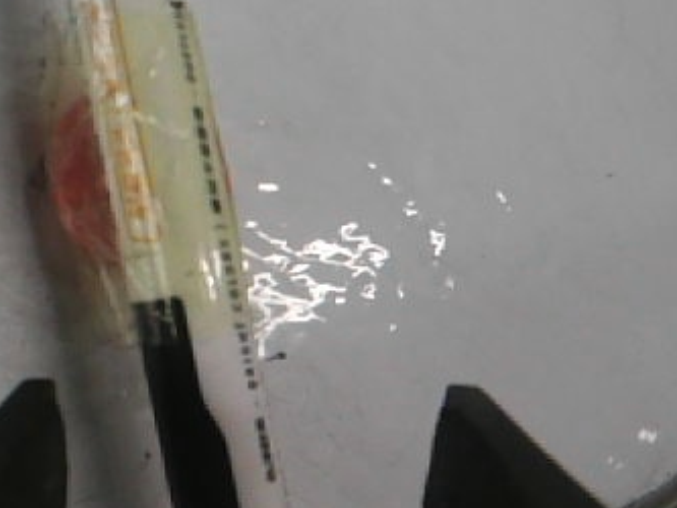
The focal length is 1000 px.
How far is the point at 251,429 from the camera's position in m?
0.12

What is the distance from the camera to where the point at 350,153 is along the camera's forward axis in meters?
0.18

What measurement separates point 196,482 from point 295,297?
0.05m

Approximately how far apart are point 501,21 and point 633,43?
0.05 meters

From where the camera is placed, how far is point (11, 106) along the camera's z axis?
0.13m

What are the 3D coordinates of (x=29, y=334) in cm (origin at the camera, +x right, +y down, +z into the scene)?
(-4.1, 1.1, 13.1)

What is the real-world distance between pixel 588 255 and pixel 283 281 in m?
0.09

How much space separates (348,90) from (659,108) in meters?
0.11

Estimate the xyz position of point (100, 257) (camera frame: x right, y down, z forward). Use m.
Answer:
(-0.032, 0.000, 0.134)

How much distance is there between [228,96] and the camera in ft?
0.54

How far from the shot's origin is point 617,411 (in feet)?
0.74

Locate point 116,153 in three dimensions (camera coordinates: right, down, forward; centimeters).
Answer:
(-2.7, -1.2, 12.0)

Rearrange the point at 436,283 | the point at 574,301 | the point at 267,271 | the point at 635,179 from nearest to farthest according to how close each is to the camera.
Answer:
the point at 267,271, the point at 436,283, the point at 574,301, the point at 635,179

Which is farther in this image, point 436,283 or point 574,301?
point 574,301

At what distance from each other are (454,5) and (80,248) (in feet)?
0.35

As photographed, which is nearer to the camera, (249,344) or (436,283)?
(249,344)

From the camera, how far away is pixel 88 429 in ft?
0.45

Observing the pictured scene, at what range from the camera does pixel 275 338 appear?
0.16 meters

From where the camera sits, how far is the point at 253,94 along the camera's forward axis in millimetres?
167

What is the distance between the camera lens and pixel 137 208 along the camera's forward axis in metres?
0.12

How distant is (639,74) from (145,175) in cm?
17.2

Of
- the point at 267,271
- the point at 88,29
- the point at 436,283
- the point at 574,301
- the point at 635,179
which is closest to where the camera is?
the point at 88,29

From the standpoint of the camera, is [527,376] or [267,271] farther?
[527,376]
